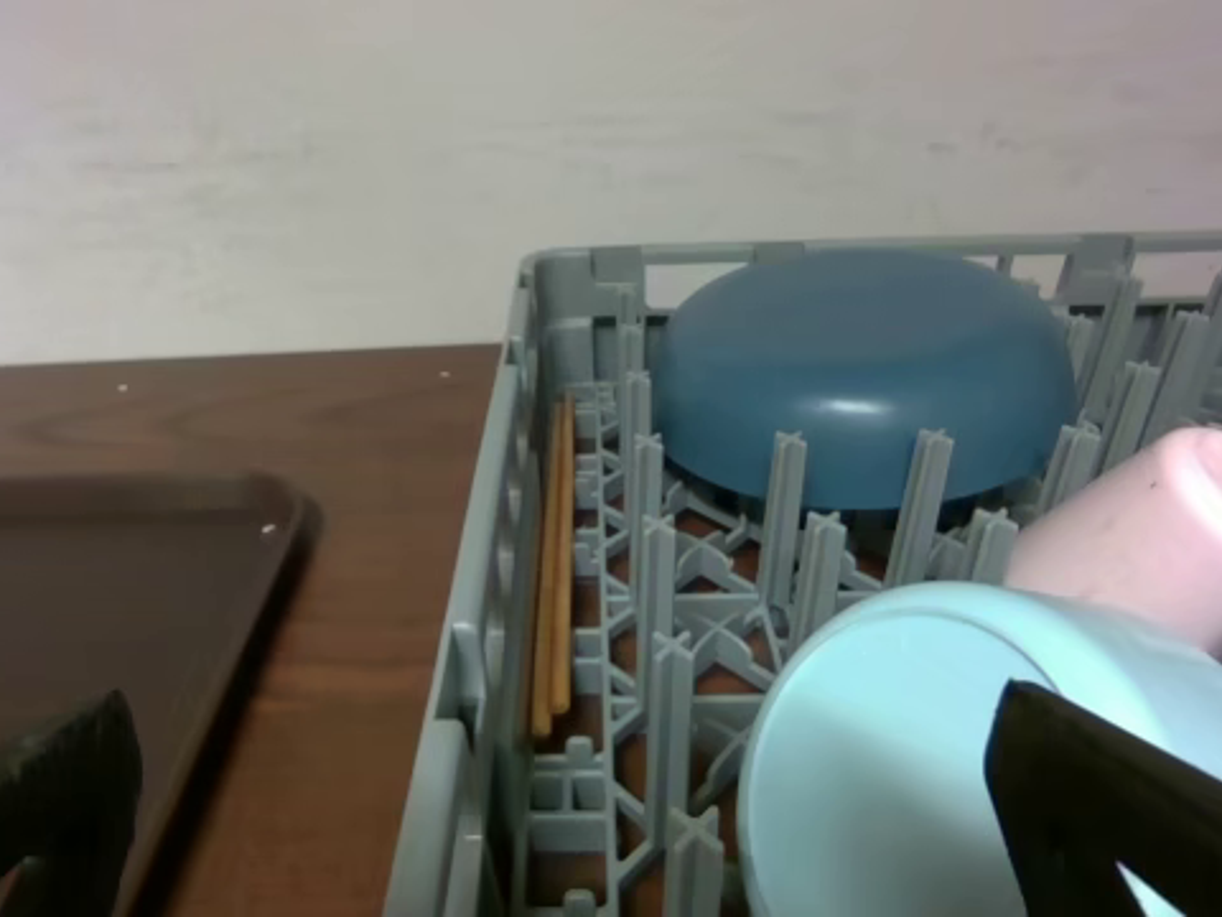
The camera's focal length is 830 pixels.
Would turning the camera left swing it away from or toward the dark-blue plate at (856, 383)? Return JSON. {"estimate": "away from"}
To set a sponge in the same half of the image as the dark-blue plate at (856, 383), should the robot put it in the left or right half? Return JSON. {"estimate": "right"}
